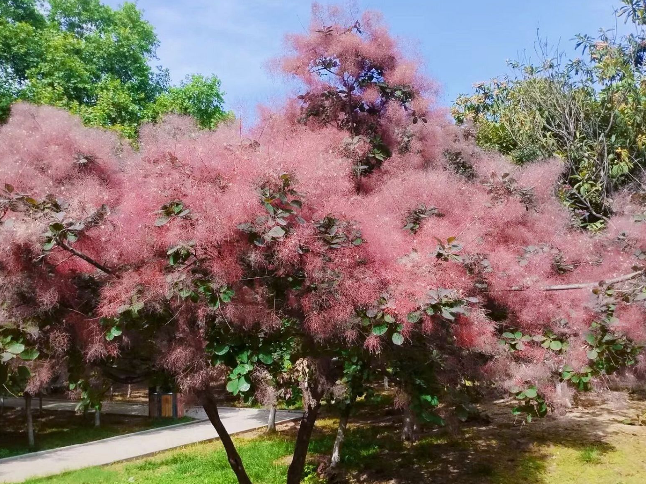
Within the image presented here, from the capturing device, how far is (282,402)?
5.78 metres

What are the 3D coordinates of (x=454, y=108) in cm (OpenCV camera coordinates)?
(289, -294, 1156)

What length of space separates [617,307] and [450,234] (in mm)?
1246

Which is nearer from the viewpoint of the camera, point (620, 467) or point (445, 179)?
point (445, 179)

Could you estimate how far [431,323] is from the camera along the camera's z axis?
9.70 feet

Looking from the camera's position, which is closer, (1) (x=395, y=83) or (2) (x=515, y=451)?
(1) (x=395, y=83)

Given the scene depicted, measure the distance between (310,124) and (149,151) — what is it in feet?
5.99

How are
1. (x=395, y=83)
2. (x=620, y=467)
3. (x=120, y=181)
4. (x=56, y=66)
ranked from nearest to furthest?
1. (x=120, y=181)
2. (x=395, y=83)
3. (x=620, y=467)
4. (x=56, y=66)

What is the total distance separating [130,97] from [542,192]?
10565 millimetres

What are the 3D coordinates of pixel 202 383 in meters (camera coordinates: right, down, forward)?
(-0.78, 0.91, 3.35)

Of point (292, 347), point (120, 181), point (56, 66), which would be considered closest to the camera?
point (120, 181)

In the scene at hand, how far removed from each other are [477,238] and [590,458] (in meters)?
5.67

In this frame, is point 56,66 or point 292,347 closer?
point 292,347

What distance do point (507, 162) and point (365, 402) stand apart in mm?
8073

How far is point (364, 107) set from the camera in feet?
15.6

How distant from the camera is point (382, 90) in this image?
459 cm

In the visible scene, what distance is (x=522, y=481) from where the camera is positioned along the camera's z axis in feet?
21.8

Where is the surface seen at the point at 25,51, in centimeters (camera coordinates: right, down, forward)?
(-688, -439, 1212)

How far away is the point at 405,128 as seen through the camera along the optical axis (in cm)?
471

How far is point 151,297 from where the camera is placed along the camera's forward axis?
2.77 metres

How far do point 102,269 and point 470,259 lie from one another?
6.63 ft

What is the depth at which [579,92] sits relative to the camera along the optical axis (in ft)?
29.3

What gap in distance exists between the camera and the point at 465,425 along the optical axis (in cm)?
949
